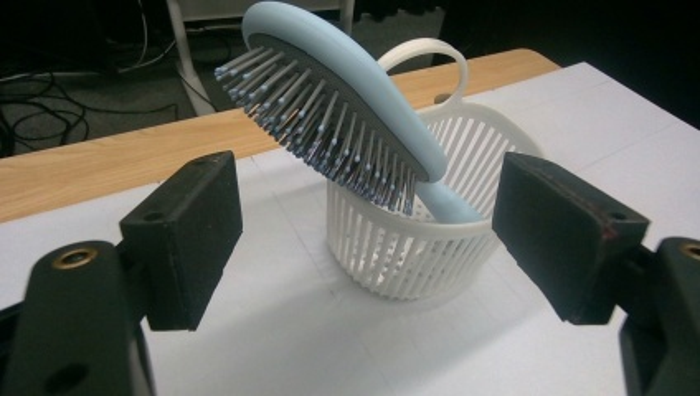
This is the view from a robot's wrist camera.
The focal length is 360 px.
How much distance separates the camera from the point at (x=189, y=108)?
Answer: It's roughly 55.3 in from the lens.
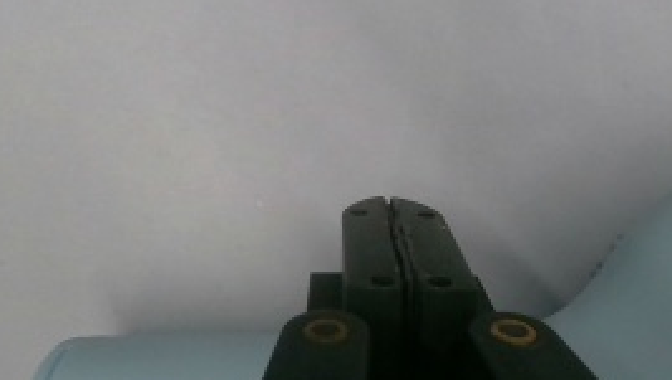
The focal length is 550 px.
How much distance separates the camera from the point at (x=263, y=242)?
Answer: It's roughly 5.2 in from the lens.
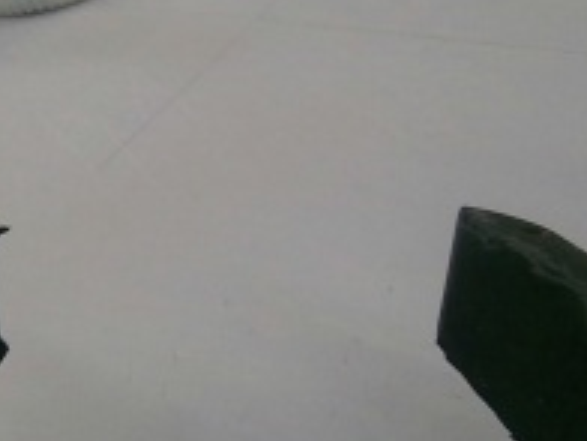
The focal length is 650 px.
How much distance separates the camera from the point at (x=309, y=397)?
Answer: It's roughly 6.5 in from the lens.
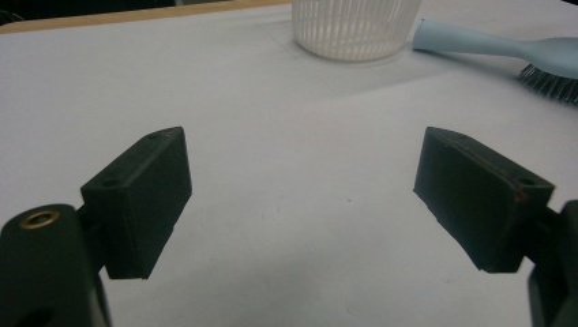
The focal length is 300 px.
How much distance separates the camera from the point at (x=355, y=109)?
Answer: It's roughly 9.5 in from the lens.
